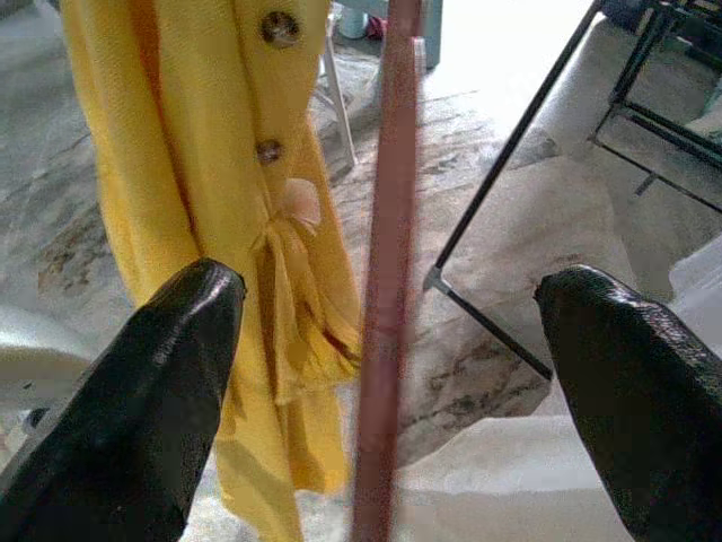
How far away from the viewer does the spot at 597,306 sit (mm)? Somewhere near 79 millimeters.
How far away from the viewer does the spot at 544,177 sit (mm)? Somewhere near 1027 millimeters.
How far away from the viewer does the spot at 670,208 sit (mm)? Somewhere near 984 millimeters.
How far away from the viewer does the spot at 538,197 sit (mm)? Somewhere near 997 millimeters.
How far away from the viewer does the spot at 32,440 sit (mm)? Somewhere near 57 millimeters.
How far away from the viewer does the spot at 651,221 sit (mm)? Somewhere near 964 millimeters.
